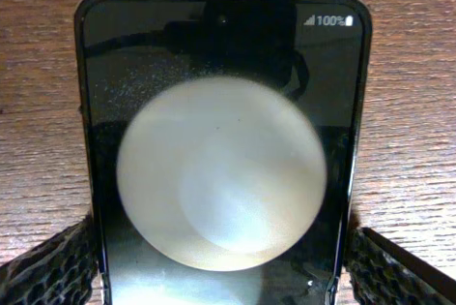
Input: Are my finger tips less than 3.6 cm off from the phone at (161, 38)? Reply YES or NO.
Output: NO
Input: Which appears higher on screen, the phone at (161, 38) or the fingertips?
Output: the phone at (161, 38)
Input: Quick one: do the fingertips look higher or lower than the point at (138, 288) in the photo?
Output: higher
